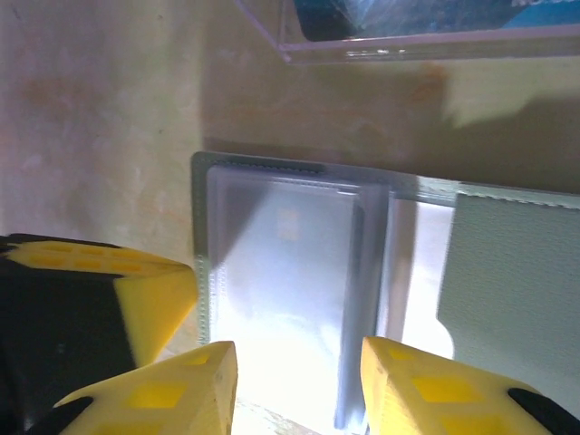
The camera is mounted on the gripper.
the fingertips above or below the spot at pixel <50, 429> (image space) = Above
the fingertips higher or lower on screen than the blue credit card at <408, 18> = Lower
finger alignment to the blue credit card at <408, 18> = Right by 3 centimeters; up by 8 centimeters
